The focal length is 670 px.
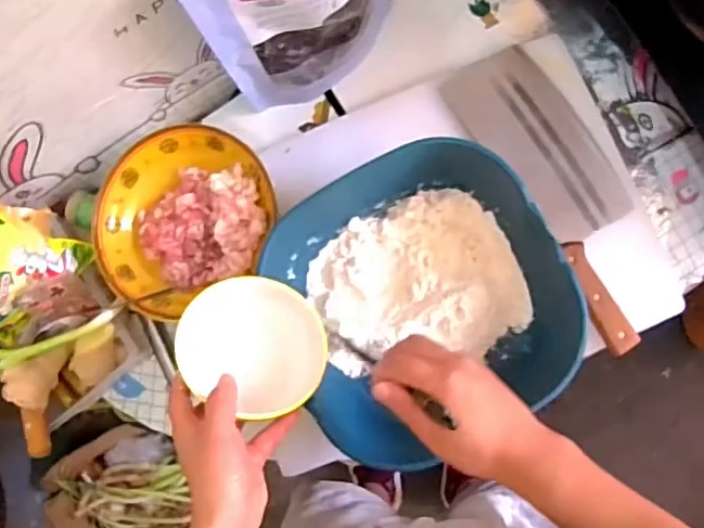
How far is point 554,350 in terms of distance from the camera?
1.882 ft

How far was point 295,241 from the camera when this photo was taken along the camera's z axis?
2.011ft

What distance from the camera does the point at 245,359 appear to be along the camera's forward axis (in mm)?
487

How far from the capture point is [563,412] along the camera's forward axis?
1313 millimetres

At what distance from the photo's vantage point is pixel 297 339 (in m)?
0.50

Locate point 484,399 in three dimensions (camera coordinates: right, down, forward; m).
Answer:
(0.088, 0.089, 0.432)

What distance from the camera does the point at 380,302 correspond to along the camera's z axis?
63.2 centimetres

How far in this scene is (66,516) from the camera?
1.16 m

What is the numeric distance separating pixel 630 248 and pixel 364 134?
288 millimetres

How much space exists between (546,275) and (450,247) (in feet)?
0.31

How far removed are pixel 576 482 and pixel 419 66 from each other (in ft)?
1.50

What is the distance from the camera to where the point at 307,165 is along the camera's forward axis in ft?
2.17

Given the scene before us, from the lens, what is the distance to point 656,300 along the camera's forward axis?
2.014ft

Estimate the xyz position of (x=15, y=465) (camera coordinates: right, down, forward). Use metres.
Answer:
(-0.629, 0.369, 1.099)

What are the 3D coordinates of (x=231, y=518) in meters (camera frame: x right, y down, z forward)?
(-0.079, 0.166, 0.411)
